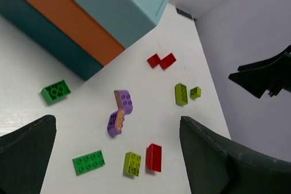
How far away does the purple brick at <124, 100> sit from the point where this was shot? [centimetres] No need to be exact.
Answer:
It's roughly 54 centimetres from the lens.
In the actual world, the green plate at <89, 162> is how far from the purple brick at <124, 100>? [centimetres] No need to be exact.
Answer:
Somewhere around 17 centimetres.
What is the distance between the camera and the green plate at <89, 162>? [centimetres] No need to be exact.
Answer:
Roughly 45 centimetres.
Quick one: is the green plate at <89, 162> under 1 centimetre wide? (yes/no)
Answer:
no
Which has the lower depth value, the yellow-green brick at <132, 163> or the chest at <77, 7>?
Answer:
The chest is closer.
